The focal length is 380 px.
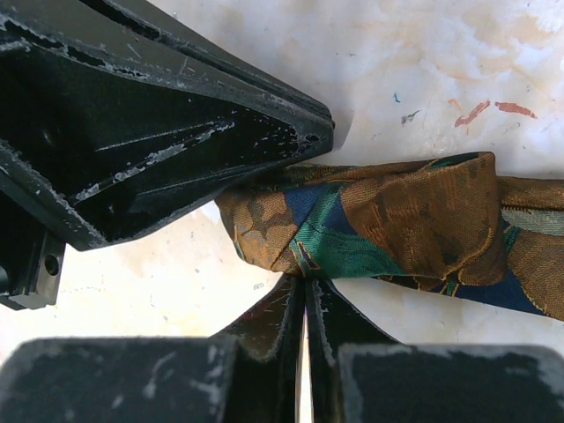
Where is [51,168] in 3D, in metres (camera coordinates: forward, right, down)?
(0.099, -0.056, -0.011)

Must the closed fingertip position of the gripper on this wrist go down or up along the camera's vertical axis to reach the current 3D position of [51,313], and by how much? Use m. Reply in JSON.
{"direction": "down", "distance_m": 0.045}

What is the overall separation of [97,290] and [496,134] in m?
0.220

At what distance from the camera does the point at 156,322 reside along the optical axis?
0.682 feet

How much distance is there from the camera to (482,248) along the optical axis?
0.304 feet

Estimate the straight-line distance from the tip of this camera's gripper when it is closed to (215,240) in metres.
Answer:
0.048

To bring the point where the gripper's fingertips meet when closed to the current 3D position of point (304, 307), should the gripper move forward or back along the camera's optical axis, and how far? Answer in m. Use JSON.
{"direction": "back", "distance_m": 0.042}

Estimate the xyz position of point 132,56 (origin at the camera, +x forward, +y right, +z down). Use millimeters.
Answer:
(86, -32, -34)

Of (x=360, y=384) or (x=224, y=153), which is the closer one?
(x=360, y=384)

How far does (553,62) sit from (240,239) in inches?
4.18

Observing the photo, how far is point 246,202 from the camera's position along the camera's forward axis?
0.403 feet

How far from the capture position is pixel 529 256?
10.1 centimetres

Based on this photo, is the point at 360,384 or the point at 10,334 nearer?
the point at 360,384

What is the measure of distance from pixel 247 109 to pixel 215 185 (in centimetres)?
3.0

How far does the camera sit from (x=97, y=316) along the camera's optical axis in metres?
0.235

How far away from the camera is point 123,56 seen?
0.276 feet

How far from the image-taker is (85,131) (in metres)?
0.103

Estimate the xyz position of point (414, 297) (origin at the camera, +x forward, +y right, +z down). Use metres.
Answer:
(0.132, 0.047, 0.031)

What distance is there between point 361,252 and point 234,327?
4.1cm

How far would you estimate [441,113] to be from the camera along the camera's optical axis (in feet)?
0.381

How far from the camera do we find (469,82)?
0.111m

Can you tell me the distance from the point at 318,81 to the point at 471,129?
5.5cm

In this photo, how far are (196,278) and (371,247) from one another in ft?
0.352

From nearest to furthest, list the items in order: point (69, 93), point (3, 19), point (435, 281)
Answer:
point (3, 19) → point (69, 93) → point (435, 281)

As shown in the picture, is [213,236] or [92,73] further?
[213,236]

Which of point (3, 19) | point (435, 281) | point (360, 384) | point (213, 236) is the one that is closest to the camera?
point (360, 384)

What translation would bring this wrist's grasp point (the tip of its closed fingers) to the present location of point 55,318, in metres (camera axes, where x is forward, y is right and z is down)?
(0.111, -0.157, 0.048)
